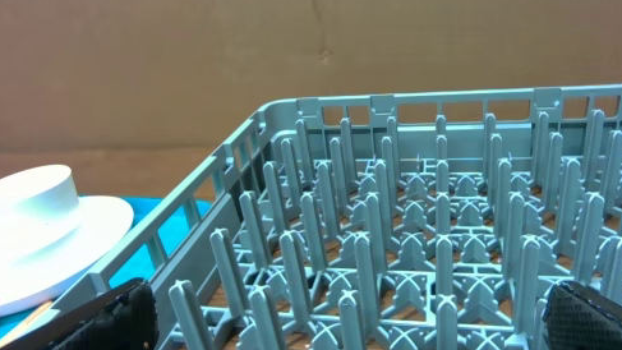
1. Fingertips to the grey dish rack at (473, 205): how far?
Around 346 millimetres.
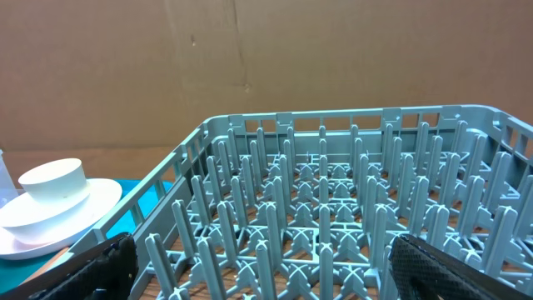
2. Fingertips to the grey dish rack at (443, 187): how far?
Around 348 millimetres.
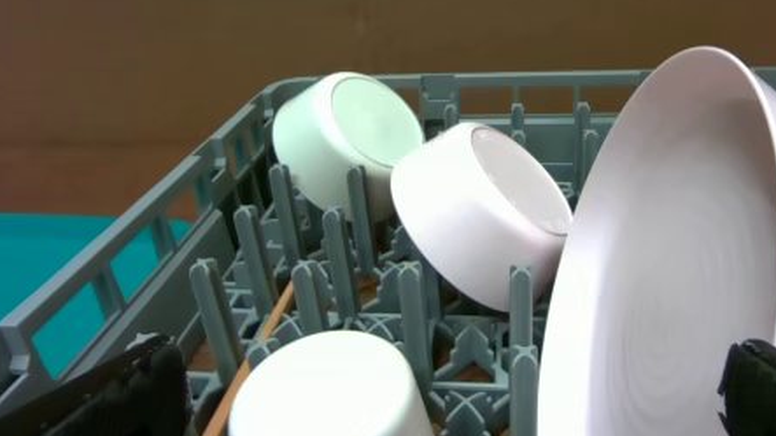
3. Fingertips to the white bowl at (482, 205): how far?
Around 196 millimetres.
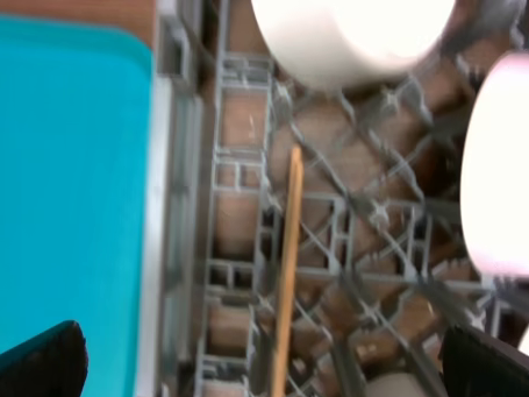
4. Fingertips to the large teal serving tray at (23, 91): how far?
Around 292 millimetres.
